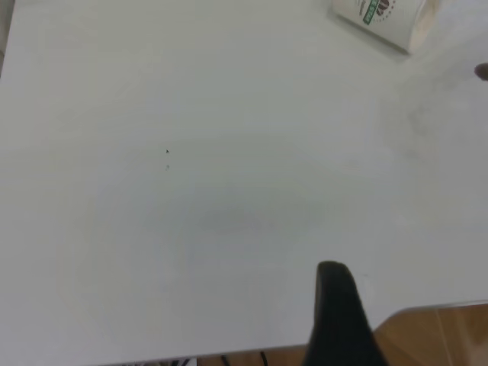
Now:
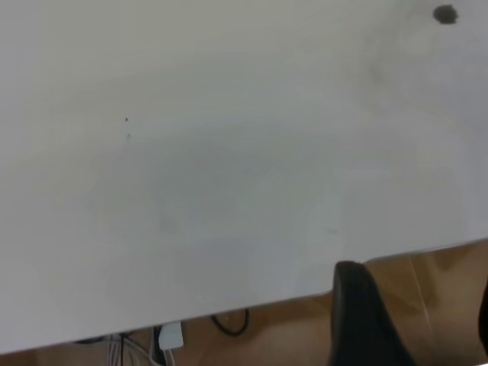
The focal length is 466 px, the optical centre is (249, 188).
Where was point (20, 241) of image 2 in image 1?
[51, 262]
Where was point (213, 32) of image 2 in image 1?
[256, 77]
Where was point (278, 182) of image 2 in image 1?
[311, 223]
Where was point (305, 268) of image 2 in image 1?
hidden
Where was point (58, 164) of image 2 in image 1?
[96, 190]
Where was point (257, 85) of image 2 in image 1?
[295, 128]
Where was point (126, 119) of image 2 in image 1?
[165, 151]
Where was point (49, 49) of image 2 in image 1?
[101, 83]
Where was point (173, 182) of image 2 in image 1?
[206, 215]
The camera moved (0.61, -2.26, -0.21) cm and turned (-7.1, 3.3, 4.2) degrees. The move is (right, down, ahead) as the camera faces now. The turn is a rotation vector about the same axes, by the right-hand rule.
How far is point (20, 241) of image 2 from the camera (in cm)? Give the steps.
Same point in image 1: (51, 262)
Lens distortion: small
Corrected for the turn = (51, 262) rotated by (7.1, -3.3, -4.2) degrees = (26, 220)
Parallax in y = 220 - 241 = -21 px
Pixels from centre = 220 - 188 = 32 px
Depth = (focal length × move down - pixels from centre × move ahead) / parallax = (466 × (-2.26) - 32 × (-0.21)) / (-21) = (-1053.16 - (-6.72)) / (-21) = -1046.44 / (-21) = 49.8 cm
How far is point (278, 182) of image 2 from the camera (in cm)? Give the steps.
Same point in image 1: (311, 223)
Lens distortion: small
Corrected for the turn = (311, 223) rotated by (7.1, -3.3, -4.2) degrees = (284, 162)
Parallax in y = 162 - 182 = -20 px
Pixels from centre = 162 - 188 = -26 px
Depth = (focal length × move down - pixels from centre × move ahead) / parallax = (466 × (-2.26) - (-26) × (-0.21)) / (-20) = (-1053.16 - 5.46) / (-20) = -1058.62 / (-20) = 52.9 cm
